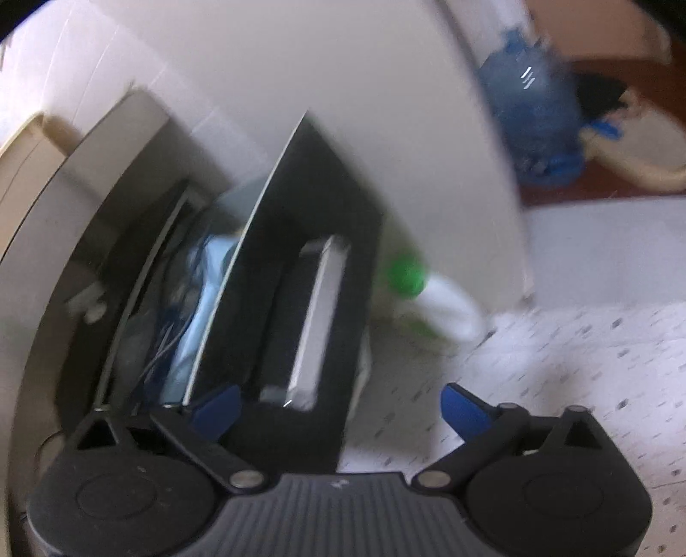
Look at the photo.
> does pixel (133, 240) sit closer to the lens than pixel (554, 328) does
yes
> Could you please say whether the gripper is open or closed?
The gripper is open.
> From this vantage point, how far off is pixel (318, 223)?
11.9 in
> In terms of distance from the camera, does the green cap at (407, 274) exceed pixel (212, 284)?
yes
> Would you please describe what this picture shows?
A gripper is in front of an open dark drawer with a pale bar handle, with a bottle lying on a speckled floor beside a pale wall and a large jug in the background.
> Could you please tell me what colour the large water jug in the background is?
The large water jug is blue.
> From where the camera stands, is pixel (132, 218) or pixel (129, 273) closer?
pixel (129, 273)
